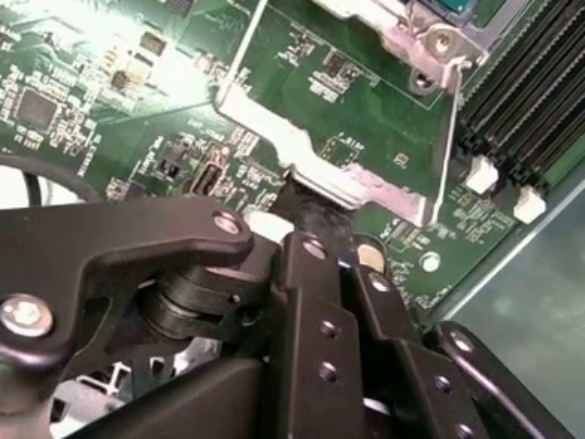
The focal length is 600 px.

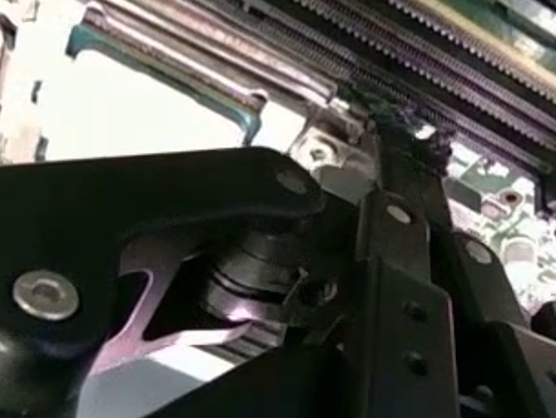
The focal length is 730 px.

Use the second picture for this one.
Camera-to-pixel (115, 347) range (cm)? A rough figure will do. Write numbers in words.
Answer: Ten centimetres.
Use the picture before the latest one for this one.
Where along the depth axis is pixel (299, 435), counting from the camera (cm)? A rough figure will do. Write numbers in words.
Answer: Seven centimetres.
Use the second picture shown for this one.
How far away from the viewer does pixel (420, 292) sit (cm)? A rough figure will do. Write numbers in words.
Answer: Nine centimetres.
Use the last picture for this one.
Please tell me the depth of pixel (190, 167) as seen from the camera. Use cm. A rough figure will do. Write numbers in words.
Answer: Eleven centimetres.
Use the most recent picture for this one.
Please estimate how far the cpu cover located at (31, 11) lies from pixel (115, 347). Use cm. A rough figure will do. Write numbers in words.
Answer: Eight centimetres.
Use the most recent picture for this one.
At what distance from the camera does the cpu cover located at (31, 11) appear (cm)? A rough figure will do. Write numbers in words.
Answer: Fifteen centimetres.
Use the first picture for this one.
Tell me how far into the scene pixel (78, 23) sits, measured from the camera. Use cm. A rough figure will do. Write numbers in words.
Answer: Eighteen centimetres.
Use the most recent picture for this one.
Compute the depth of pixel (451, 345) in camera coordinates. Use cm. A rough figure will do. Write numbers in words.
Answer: Nine centimetres.
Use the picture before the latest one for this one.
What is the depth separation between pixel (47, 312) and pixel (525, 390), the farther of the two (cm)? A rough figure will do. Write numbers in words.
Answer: Four centimetres.
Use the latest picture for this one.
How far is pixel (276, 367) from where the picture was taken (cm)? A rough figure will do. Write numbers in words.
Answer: Eight centimetres.
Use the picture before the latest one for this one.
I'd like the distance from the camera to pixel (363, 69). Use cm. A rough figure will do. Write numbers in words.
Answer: Nineteen centimetres.
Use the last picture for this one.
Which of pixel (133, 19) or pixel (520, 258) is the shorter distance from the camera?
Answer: Pixel (133, 19).
